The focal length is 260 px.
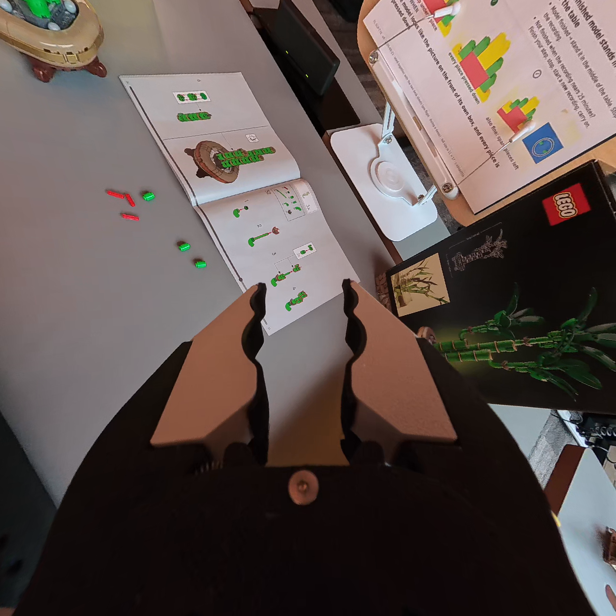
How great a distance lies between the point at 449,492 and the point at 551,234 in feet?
0.88

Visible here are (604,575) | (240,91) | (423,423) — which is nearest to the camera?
(423,423)

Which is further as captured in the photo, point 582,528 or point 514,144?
point 582,528

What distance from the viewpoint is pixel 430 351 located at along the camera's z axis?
88 mm

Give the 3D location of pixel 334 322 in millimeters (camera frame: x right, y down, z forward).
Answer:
(39, 22, 378)

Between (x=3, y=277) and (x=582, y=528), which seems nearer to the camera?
(x=3, y=277)

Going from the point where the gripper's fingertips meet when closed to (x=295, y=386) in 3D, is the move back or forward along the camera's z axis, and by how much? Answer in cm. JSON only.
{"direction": "forward", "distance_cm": 18.0}

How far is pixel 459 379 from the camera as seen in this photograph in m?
0.08

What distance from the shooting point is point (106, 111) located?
1.046ft

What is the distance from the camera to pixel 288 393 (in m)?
0.33

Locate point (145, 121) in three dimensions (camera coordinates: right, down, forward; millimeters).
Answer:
(-210, -240, 333)

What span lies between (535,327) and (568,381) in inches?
1.93

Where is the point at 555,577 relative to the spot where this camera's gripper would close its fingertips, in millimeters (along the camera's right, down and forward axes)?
(42, 58, -111)

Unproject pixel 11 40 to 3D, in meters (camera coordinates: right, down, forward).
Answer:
(-0.296, -0.267, 0.259)

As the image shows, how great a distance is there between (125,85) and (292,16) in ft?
0.94

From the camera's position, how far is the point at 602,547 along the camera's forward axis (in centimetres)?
46.0

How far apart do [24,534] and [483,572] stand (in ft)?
1.07

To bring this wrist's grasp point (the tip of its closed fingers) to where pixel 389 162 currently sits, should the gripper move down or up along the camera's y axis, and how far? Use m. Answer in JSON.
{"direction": "up", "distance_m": 0.261}

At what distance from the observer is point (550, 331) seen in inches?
8.87

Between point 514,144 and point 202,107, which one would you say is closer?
point 514,144

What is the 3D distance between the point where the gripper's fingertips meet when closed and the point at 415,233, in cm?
41.7

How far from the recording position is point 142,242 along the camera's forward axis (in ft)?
0.99

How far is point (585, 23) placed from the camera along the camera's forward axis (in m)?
0.23

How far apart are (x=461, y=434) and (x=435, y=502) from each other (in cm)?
2.1

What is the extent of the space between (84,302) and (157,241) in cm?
9.9

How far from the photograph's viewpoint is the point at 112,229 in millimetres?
292

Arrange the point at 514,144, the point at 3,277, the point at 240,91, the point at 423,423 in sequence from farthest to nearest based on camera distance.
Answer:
1. the point at 240,91
2. the point at 514,144
3. the point at 3,277
4. the point at 423,423
